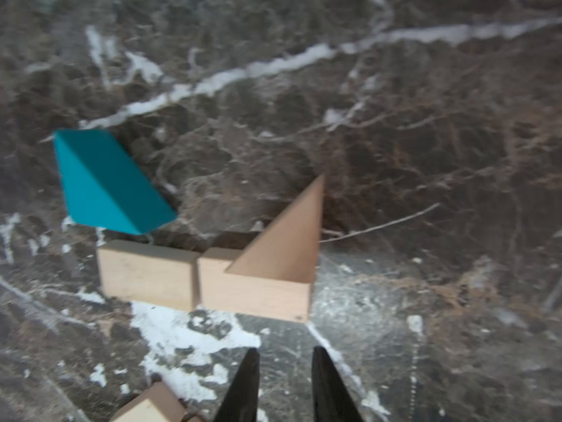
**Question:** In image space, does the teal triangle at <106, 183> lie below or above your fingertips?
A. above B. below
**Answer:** A. above

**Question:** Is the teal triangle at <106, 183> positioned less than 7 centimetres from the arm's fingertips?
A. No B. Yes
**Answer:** A. No

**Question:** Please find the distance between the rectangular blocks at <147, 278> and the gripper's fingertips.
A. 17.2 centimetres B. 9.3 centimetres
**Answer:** B. 9.3 centimetres

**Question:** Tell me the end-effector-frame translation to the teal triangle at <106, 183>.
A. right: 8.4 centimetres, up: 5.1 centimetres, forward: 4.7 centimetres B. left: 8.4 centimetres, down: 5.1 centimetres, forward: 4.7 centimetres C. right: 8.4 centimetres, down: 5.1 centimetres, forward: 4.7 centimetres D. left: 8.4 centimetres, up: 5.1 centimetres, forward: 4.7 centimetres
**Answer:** D. left: 8.4 centimetres, up: 5.1 centimetres, forward: 4.7 centimetres

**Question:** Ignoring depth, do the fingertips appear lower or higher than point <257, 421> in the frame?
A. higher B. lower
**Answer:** A. higher

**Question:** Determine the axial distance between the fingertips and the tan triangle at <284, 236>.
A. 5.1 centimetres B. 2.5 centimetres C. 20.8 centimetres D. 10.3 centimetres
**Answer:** B. 2.5 centimetres

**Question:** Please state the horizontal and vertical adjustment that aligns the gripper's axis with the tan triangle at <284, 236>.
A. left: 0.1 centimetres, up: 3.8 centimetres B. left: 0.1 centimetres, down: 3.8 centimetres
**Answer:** A. left: 0.1 centimetres, up: 3.8 centimetres

